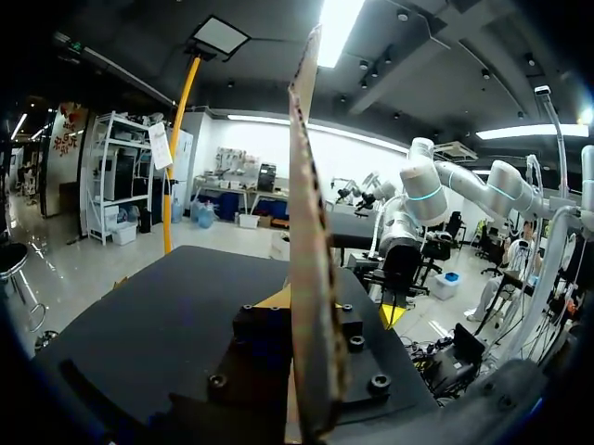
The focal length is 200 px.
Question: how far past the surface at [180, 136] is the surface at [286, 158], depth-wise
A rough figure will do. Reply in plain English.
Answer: Seen from the camera, the surface at [286, 158] lies further off than the surface at [180, 136] by about 1.4 m.

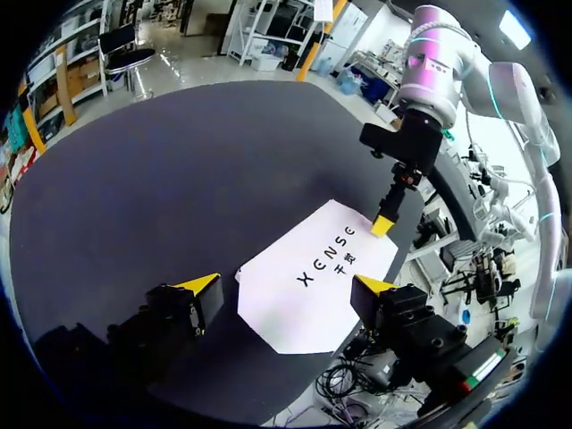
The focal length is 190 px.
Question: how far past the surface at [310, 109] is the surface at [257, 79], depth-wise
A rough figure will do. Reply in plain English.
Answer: Seen from the camera, the surface at [257, 79] lies further off than the surface at [310, 109] by about 1.6 m.

